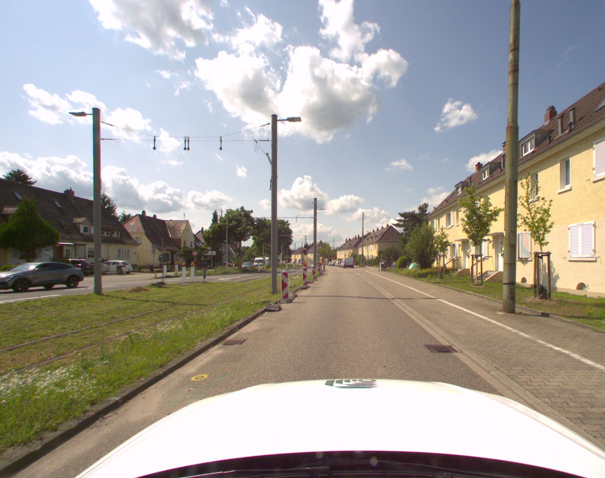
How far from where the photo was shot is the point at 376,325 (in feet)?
23.1

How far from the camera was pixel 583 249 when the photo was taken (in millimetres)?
10783

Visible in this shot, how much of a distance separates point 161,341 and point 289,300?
6.56 metres

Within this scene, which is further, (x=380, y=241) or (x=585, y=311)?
(x=380, y=241)

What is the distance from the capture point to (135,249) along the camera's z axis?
163 ft

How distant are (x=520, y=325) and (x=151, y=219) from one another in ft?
211

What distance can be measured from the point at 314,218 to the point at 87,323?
114ft

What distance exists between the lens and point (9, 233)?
30.5m

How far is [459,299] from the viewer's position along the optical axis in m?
10.8

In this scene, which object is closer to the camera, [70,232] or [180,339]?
[180,339]

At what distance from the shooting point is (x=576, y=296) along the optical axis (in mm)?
10141

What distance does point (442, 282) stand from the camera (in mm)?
17227

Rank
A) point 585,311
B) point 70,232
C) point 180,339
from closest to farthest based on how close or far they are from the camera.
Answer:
point 180,339
point 585,311
point 70,232

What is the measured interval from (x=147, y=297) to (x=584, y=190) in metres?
19.1

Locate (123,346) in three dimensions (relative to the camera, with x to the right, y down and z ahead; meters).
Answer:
(-3.07, 1.87, 5.90)

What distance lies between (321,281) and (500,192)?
13.4m

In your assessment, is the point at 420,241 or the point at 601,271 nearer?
the point at 601,271

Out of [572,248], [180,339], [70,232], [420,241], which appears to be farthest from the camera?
[70,232]

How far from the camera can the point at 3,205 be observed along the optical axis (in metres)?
34.9

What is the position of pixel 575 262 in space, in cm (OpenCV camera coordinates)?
(1104, 91, 1121)

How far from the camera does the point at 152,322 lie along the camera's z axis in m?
9.26

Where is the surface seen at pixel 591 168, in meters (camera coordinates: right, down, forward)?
(10.96, -2.66, 10.67)

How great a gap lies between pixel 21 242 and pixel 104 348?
31618mm
